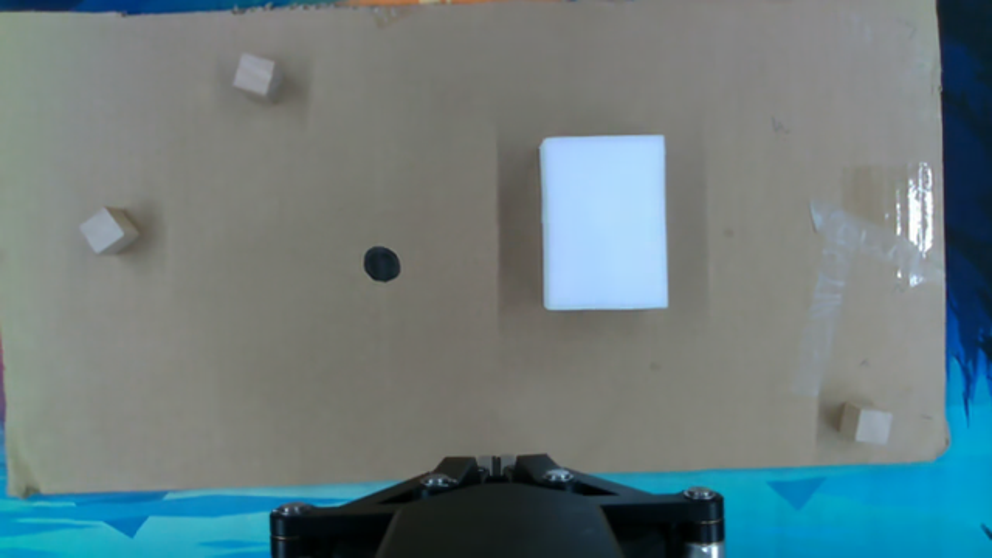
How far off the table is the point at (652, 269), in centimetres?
3.3 centimetres
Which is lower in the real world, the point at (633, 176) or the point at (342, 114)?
The point at (342, 114)
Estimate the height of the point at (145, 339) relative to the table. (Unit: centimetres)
0.0 centimetres
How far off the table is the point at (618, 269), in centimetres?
3.3 centimetres
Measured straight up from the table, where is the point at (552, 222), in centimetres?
3.1 centimetres
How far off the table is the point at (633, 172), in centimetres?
3.2 centimetres
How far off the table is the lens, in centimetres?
43.6 centimetres
